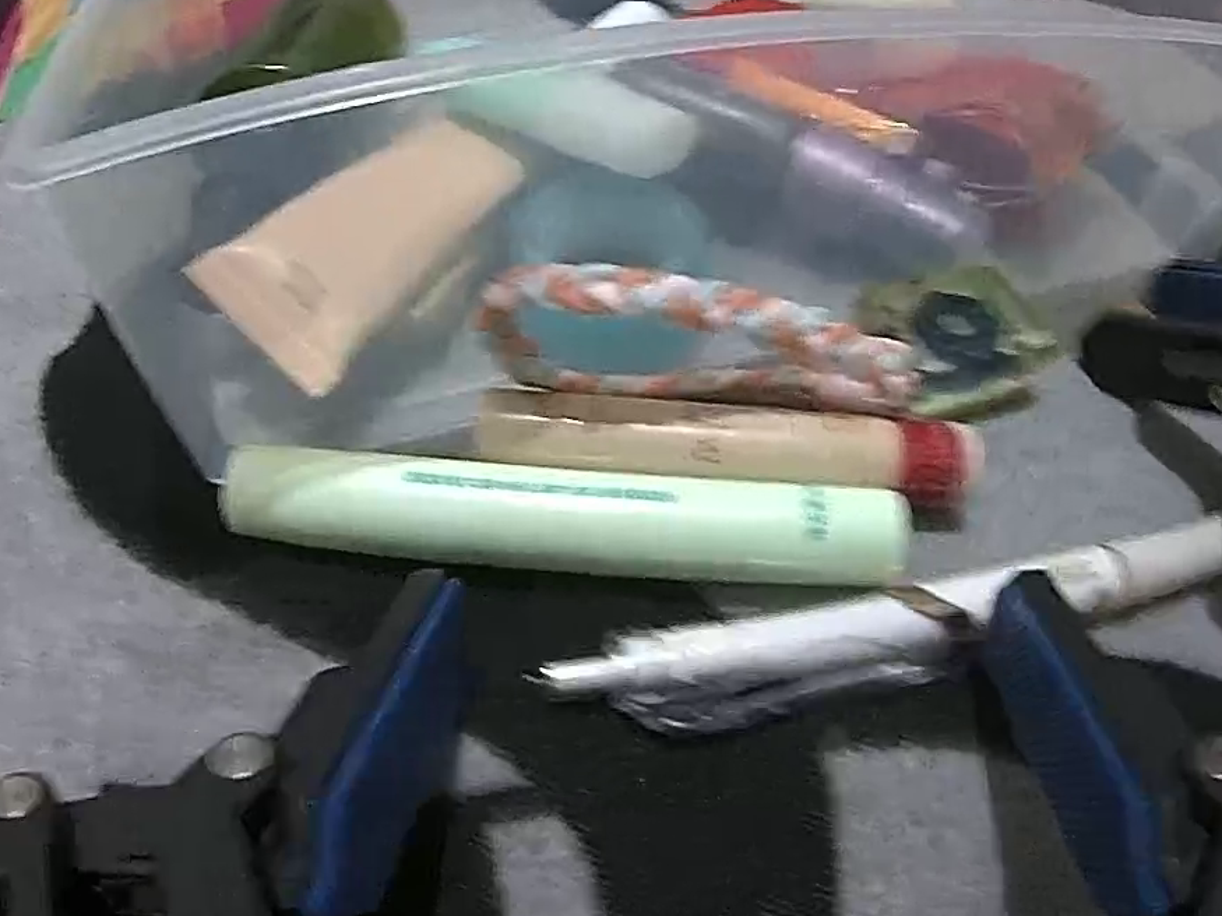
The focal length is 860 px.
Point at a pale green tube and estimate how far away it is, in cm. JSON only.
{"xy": [428, 508], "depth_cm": 11.9}
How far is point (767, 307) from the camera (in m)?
0.13
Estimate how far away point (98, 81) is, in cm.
10.1
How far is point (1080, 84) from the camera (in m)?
0.14
